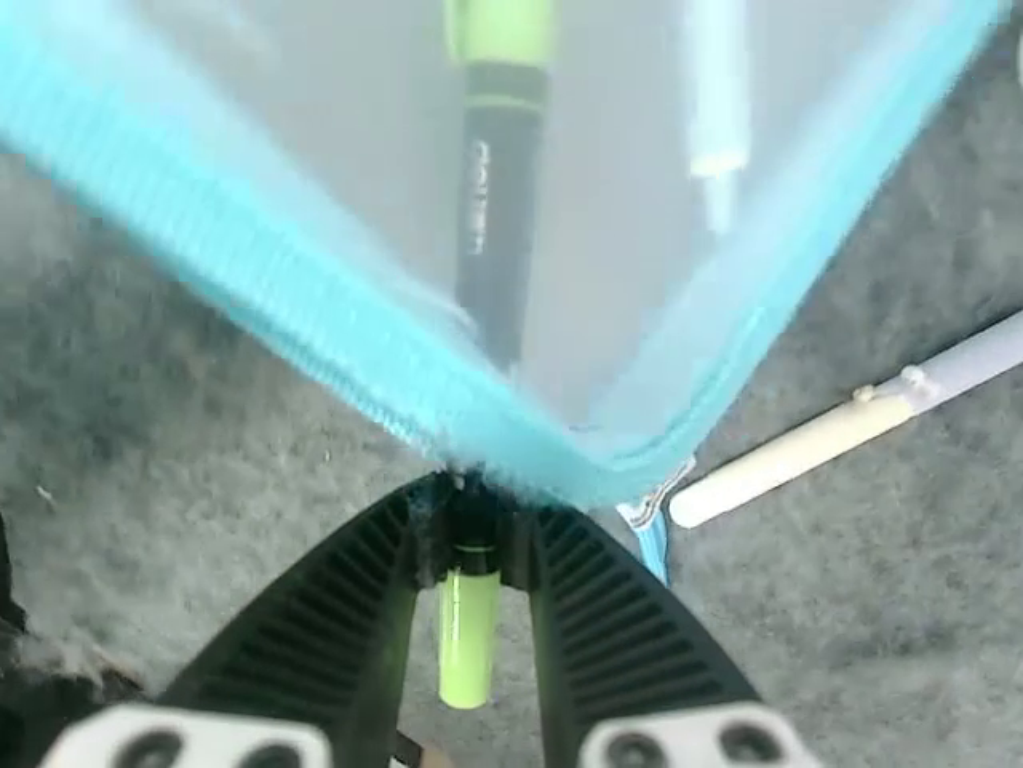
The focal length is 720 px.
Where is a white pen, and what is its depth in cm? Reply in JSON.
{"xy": [863, 432], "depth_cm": 20.5}
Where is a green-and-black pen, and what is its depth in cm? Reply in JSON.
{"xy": [467, 632], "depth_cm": 13.3}
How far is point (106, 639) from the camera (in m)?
0.247
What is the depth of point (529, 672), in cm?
25.2
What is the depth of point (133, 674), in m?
0.254
